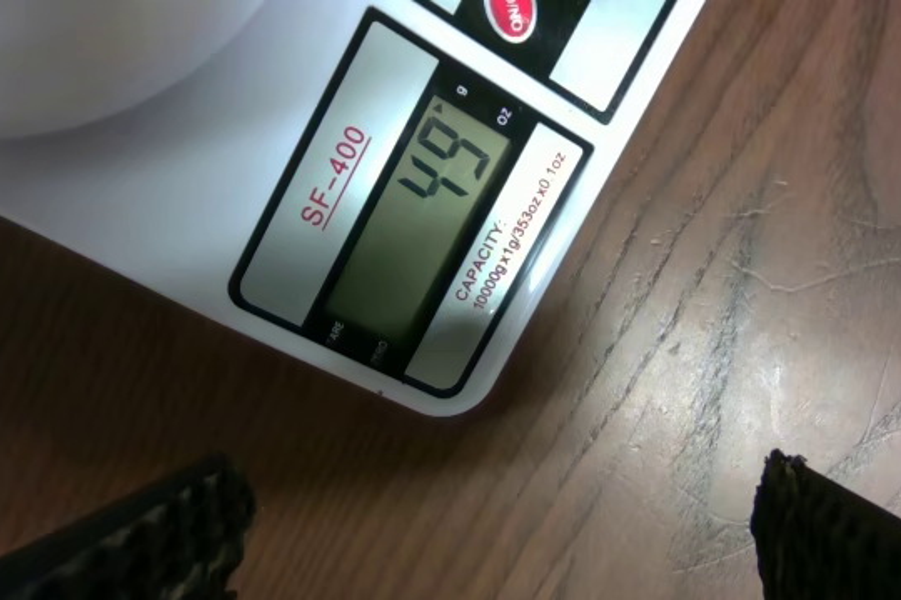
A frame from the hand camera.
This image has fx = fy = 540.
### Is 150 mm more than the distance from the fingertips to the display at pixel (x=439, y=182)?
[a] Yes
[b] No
a

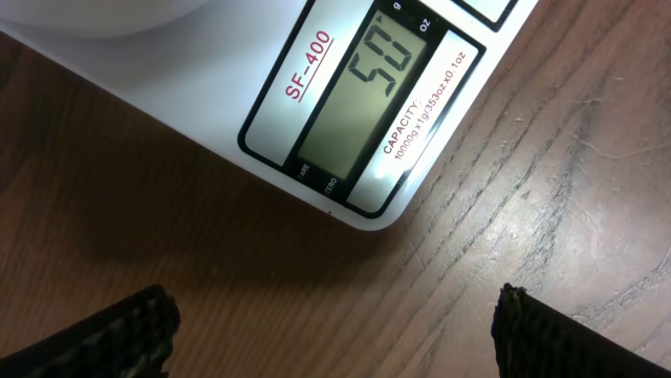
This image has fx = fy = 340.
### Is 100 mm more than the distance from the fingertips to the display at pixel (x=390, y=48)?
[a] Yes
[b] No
a

